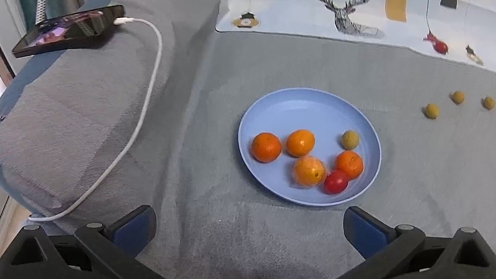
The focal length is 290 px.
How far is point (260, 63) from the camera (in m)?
0.503
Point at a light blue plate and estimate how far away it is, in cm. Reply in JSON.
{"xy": [284, 111], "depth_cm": 41.5}
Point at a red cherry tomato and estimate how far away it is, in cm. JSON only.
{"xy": [336, 181], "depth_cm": 32.8}
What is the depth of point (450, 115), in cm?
43.8
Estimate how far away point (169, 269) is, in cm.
27.9
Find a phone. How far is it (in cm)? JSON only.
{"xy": [84, 29], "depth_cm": 26.2}
